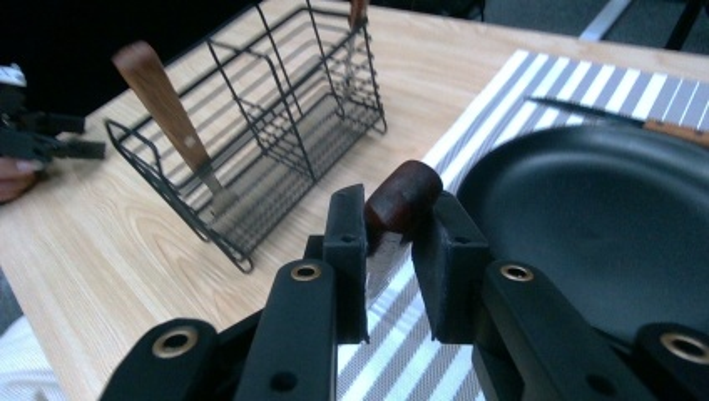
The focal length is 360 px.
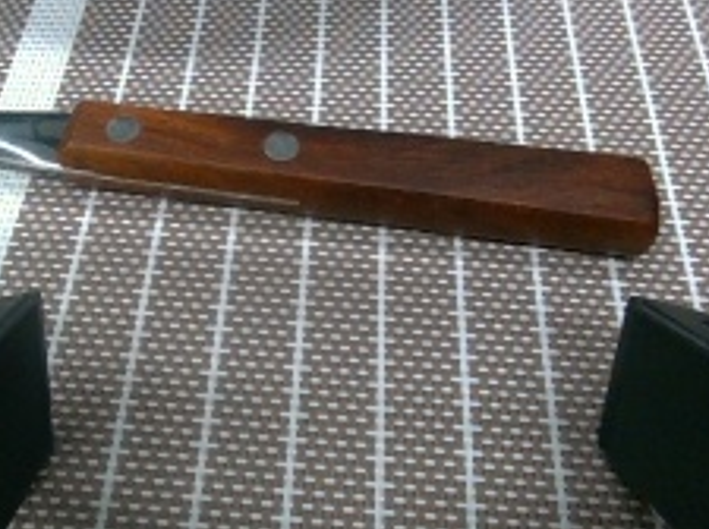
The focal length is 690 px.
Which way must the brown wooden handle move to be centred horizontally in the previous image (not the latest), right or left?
right
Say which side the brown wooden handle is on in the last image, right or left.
right
